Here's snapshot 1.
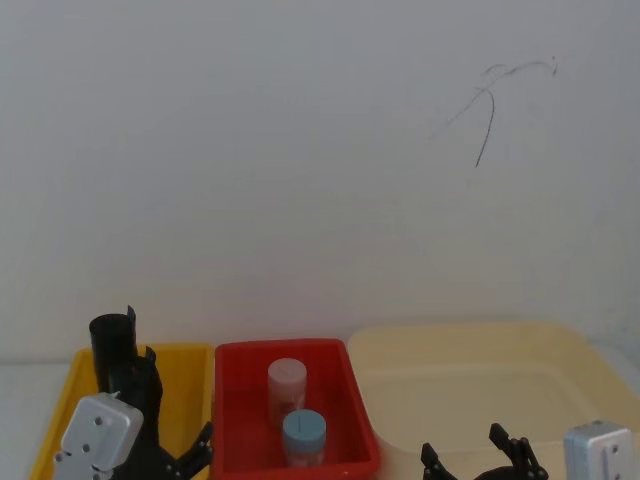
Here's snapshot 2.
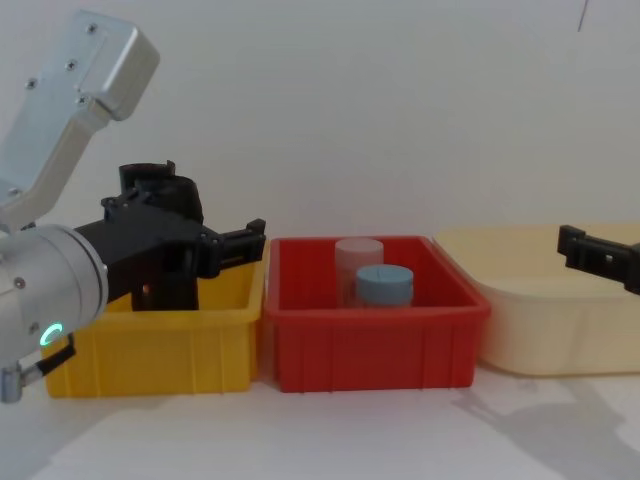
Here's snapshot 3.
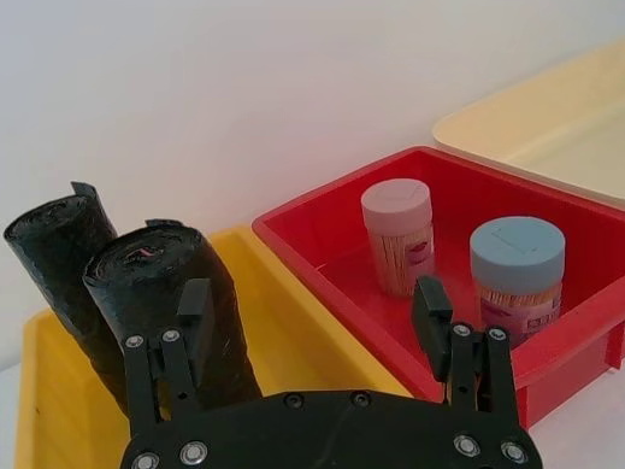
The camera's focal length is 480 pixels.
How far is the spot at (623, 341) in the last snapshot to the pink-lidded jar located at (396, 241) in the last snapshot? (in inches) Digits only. 6.2
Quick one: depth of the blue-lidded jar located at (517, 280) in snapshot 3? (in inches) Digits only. 10.5
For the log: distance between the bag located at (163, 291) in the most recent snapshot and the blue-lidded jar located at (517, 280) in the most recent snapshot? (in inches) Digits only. 7.6
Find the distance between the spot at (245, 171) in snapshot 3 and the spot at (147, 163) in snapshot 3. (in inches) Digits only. 3.6
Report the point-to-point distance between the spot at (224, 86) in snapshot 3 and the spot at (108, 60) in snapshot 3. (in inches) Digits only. 3.8
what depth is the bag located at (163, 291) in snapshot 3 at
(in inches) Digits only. 7.3
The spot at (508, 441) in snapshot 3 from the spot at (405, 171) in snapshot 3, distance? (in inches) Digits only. 14.8
